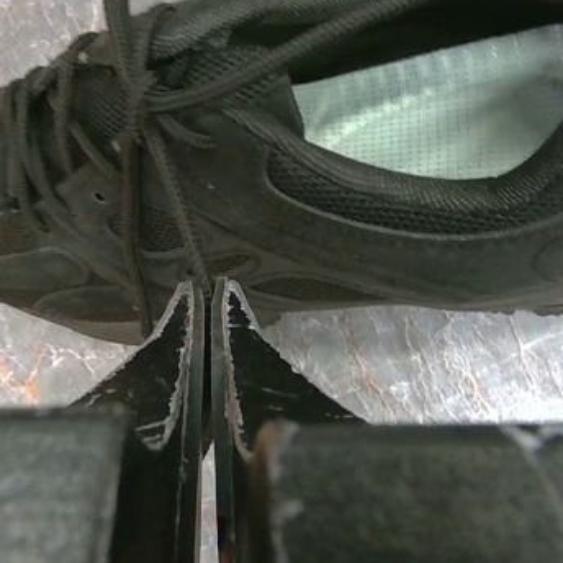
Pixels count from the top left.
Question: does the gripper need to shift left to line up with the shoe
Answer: no

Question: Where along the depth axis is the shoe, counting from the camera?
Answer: 17.9 centimeters

